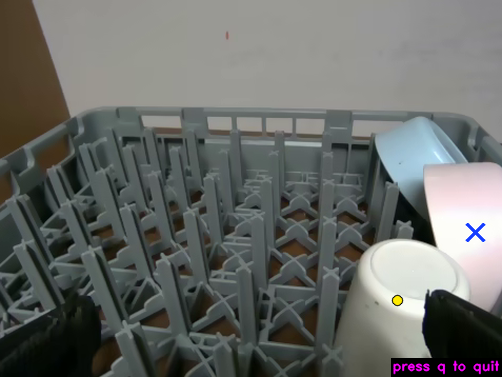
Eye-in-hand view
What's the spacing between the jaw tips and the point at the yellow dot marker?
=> Around 103 millimeters
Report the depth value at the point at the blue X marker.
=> Around 205 millimeters
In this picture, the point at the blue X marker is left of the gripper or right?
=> Right
